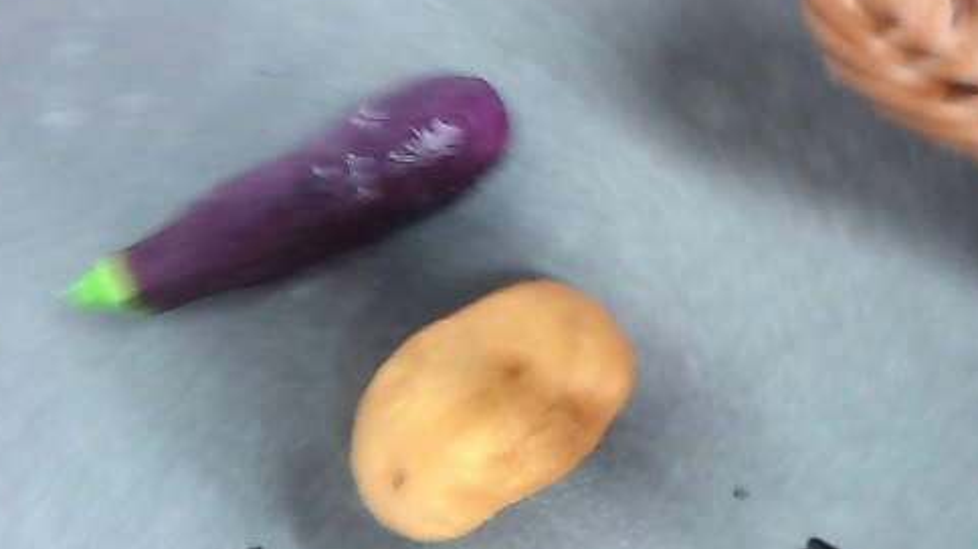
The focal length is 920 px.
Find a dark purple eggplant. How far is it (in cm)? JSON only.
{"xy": [405, 154], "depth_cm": 30.8}
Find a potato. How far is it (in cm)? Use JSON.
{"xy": [500, 396], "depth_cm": 26.4}
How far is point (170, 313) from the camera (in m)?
0.354
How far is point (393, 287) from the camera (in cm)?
33.9
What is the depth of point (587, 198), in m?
0.331
